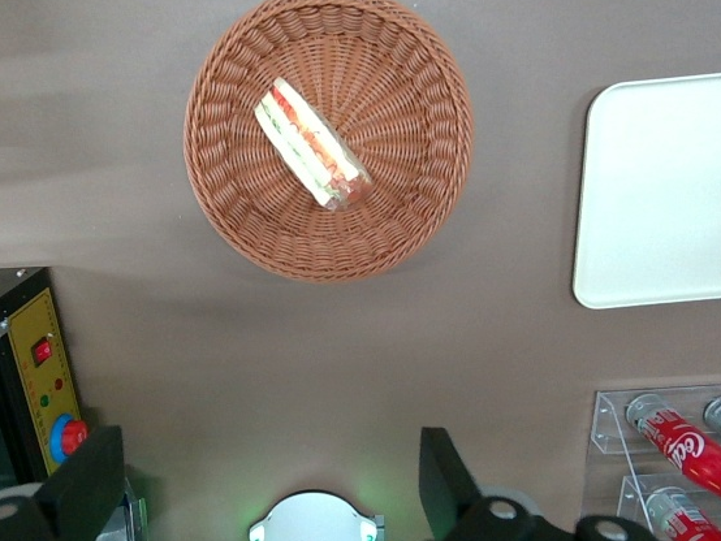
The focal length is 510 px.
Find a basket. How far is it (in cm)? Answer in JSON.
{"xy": [245, 215], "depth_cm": 56.6}
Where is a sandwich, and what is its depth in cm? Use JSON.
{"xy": [310, 145], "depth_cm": 46.9}
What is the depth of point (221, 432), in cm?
69.6
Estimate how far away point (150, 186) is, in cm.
58.1
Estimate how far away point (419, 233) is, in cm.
54.4
